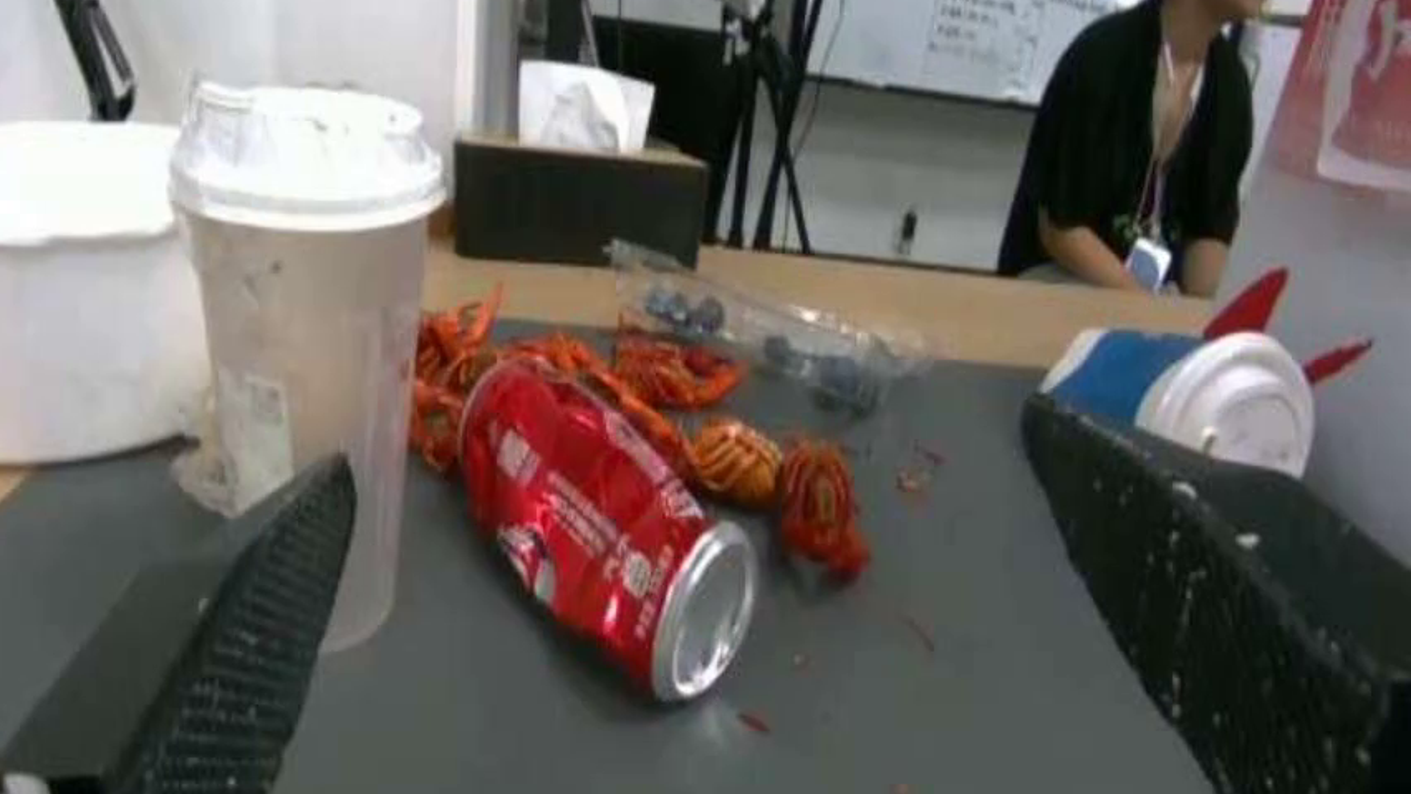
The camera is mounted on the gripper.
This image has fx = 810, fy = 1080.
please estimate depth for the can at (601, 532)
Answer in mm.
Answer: The camera is 299 mm from the can at (601, 532).
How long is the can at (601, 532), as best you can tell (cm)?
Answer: I'd put the can at (601, 532) at 14 cm.
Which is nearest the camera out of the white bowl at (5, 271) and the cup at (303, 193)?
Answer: the cup
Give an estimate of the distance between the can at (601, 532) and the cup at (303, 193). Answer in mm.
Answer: Just about 136 mm.
